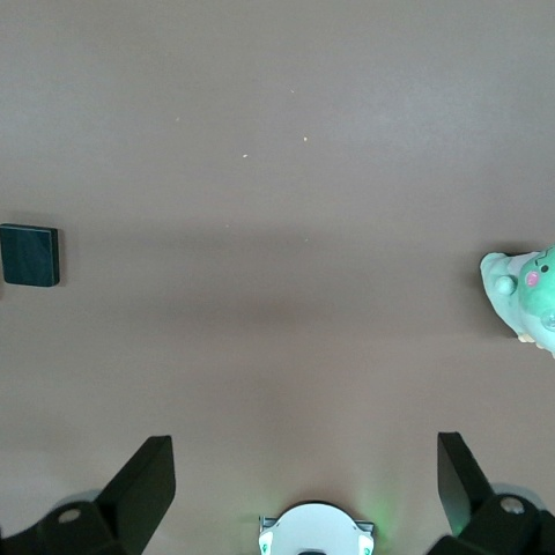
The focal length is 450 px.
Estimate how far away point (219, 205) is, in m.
0.609
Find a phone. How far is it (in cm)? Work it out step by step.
Pixel: (30, 253)
Opposite edges: (29, 226), (29, 286)
Size in pixels = 286 − 226 = 60 px
True size ≈ 8.6 cm
Depth = focal length × true size ÷ size in pixels = 450 × 8.6 ÷ 60 = 64.5 cm
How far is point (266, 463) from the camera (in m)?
0.710
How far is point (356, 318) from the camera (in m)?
0.644
